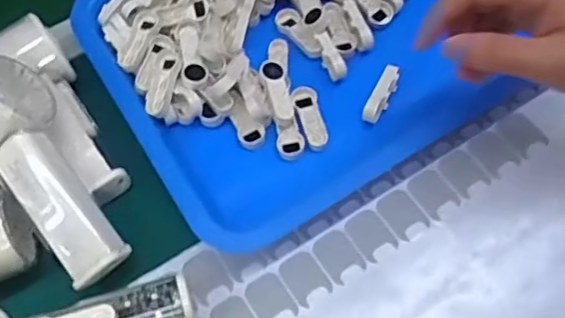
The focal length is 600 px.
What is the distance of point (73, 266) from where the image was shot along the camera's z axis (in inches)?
14.21

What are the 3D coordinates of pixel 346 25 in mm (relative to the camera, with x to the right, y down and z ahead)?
(50, -104, 464)

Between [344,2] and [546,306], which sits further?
[344,2]

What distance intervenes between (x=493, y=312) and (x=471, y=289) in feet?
0.06

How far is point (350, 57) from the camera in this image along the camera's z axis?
0.46 m

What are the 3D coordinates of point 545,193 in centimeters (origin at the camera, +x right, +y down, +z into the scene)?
(17.7, 2.3, 40.4)

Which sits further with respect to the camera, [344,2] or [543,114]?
[344,2]

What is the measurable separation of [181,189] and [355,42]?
0.18 m

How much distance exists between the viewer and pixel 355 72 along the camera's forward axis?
450mm

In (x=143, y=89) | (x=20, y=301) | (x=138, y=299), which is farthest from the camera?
(x=143, y=89)

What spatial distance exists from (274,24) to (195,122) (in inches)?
4.19

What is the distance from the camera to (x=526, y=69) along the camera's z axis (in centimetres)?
32.8

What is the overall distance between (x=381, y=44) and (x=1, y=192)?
0.29 m

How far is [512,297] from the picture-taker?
1.227ft

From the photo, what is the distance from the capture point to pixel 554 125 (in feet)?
1.39

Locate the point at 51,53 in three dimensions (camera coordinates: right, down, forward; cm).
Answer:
(-16.7, -7.6, 42.6)

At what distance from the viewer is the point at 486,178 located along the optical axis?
409 millimetres

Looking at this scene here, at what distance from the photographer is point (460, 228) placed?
396 millimetres

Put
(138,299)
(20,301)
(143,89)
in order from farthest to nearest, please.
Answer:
(143,89) → (20,301) → (138,299)

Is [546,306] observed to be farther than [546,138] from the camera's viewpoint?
No

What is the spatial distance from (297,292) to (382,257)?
59 millimetres

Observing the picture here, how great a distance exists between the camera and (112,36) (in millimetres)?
455

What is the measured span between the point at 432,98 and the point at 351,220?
115 millimetres
